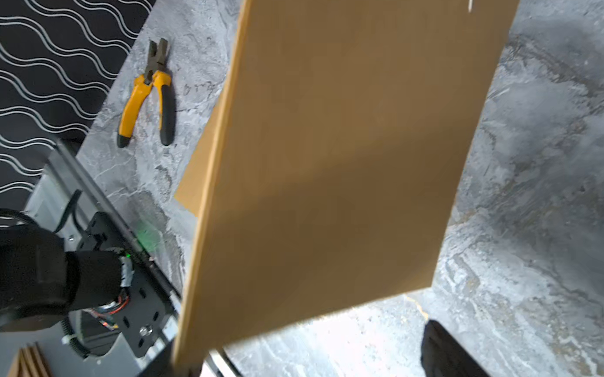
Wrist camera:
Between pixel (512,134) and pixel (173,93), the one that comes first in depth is pixel (512,134).
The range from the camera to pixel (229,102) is 8 centimetres.
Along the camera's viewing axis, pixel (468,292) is 23 centimetres out.
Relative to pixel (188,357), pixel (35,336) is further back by 38 centimetres.
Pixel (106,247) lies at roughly 42 centimetres from the camera.
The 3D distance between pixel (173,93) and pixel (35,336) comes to 40 centimetres.
